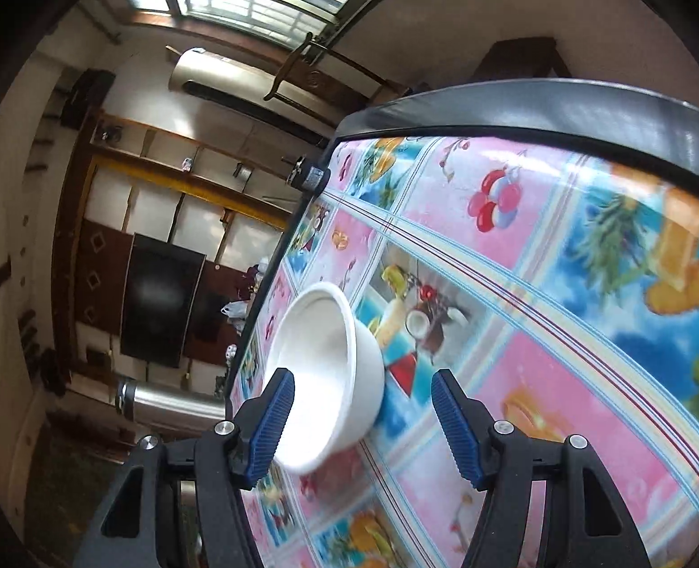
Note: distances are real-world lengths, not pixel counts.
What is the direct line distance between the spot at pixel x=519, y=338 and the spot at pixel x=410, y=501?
About 12.3 centimeters, straight-line.
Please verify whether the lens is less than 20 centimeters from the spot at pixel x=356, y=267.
no
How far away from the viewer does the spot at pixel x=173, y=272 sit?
I'd estimate 198.0 centimeters.
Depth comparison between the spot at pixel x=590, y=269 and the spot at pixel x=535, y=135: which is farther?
The spot at pixel x=535, y=135, it's more distant.
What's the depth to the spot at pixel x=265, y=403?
Looks like 8.8 centimeters.
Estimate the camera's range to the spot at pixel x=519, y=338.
I'd say 11.8 centimeters.
